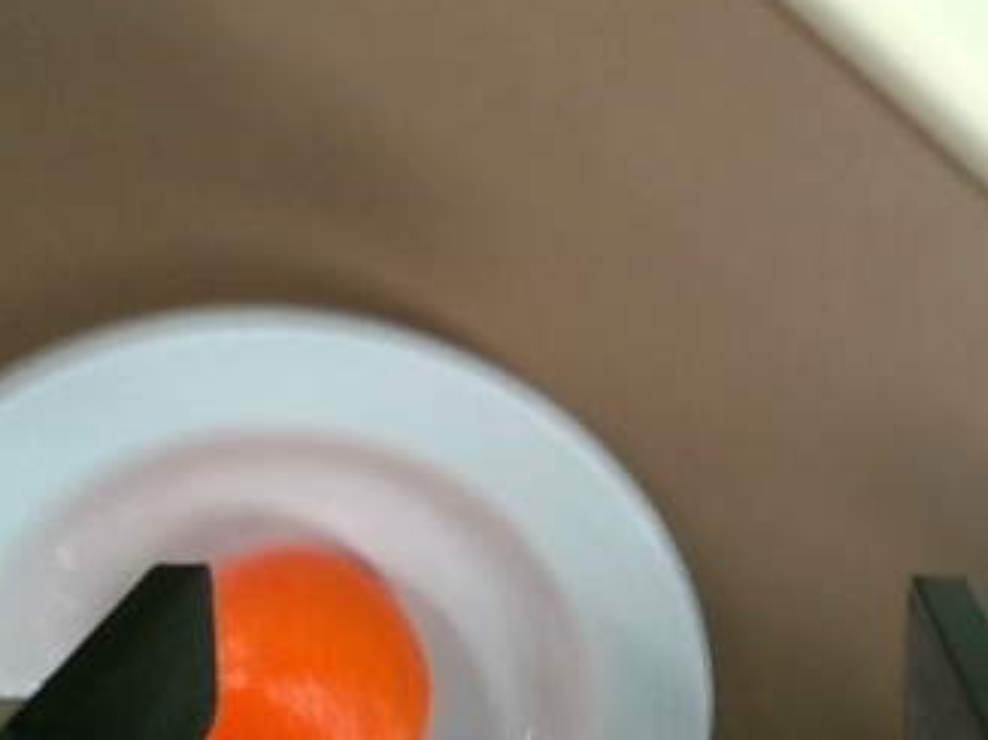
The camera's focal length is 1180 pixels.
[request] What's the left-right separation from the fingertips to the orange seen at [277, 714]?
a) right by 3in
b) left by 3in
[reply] b)
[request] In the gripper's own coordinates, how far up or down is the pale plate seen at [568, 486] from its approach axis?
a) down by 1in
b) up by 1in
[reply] a)
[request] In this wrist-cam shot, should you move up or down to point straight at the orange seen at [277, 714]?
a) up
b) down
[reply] b)
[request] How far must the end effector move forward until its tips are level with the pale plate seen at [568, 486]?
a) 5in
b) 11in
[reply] a)
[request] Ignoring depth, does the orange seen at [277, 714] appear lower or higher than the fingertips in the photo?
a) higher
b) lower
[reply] b)
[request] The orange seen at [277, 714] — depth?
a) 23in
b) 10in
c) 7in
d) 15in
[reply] b)
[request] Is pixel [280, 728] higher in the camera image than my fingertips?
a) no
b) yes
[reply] a)
